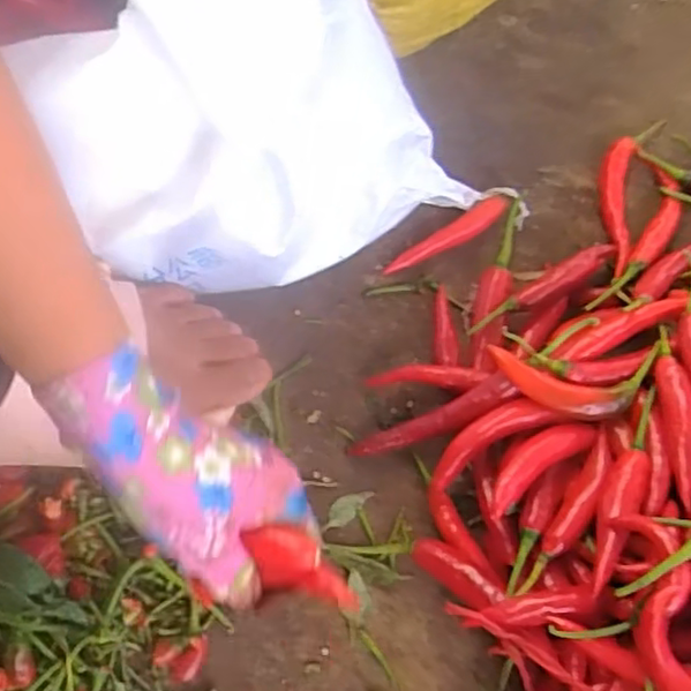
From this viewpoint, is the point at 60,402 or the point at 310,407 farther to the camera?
the point at 310,407

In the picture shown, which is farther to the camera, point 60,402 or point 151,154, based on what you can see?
point 151,154

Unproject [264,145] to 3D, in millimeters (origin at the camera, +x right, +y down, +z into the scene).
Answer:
(-45, -110, 419)

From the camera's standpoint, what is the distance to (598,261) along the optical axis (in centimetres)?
50.8

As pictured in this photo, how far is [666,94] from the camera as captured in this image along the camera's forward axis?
1.911ft

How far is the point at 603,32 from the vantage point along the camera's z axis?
0.590 meters

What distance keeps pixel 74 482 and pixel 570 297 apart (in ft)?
1.110

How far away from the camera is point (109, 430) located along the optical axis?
285mm

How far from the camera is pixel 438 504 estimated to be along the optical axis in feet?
1.519

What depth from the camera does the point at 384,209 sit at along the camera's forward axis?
498mm

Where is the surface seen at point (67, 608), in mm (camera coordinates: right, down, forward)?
(-157, 148, 416)

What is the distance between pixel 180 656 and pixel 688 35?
57.2 centimetres

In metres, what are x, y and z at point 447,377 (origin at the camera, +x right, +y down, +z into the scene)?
(0.063, 0.020, 0.477)

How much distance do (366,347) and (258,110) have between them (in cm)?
17.3

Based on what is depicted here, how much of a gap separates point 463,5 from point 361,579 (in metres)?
0.365

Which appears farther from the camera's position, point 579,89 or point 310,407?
point 579,89

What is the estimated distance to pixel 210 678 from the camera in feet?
1.445

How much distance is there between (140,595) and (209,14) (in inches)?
12.75

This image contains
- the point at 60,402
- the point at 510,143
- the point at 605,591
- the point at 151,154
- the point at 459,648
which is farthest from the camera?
the point at 510,143

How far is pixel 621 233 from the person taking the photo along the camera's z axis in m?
0.527

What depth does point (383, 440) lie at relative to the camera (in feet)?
1.563

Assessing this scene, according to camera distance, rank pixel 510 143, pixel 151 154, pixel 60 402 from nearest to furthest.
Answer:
pixel 60 402 < pixel 151 154 < pixel 510 143

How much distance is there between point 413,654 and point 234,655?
0.108 metres
